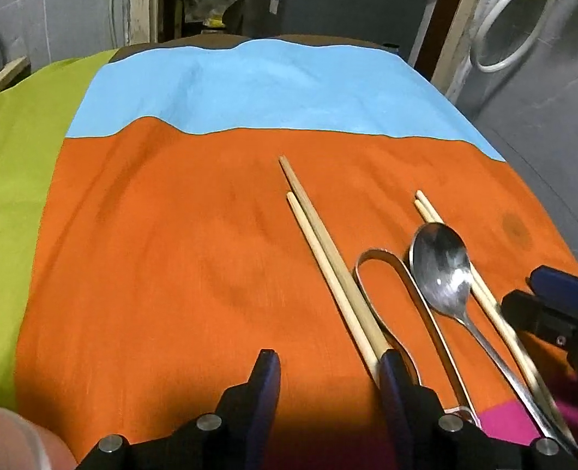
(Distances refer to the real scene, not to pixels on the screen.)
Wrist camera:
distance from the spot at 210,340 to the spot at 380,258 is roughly 0.089 meters
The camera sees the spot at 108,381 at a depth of 0.105 meters.
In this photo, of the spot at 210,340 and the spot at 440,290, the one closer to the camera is the spot at 210,340.
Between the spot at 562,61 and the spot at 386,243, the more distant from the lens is the spot at 562,61.
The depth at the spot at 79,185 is 0.162 meters.
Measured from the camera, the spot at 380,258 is 0.159 meters away.
